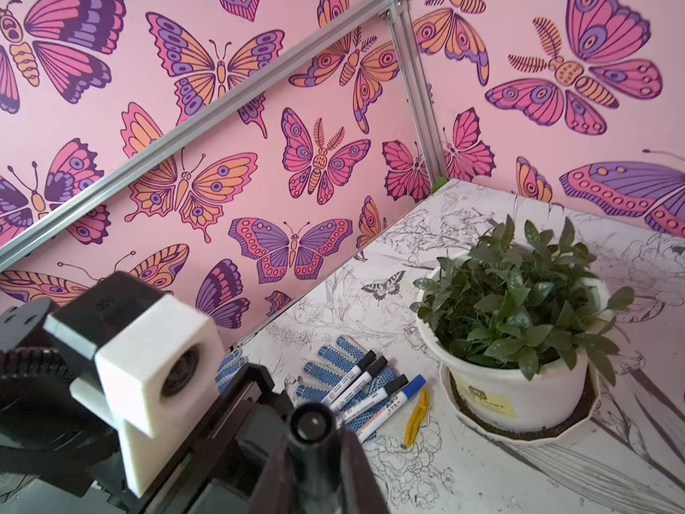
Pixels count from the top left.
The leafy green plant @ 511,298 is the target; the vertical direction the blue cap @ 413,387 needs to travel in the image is up.
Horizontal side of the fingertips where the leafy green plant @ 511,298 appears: right
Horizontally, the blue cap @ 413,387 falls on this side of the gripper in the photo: right
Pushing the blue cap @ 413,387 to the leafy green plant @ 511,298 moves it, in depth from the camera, closer
